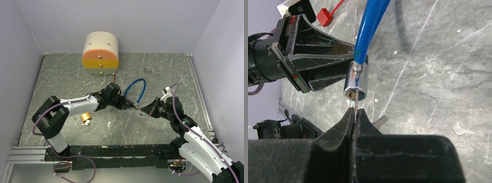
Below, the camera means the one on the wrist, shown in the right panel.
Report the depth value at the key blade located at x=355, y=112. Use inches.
5.2 in.
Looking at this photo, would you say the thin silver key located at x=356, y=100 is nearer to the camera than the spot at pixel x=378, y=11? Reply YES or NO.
NO.
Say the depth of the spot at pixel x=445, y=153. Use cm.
3.3 cm.
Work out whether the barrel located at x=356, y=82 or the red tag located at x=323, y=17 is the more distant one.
The red tag.
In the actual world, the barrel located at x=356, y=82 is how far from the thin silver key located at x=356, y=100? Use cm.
1.8 cm.
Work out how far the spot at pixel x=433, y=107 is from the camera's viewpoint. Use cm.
23.6 cm.
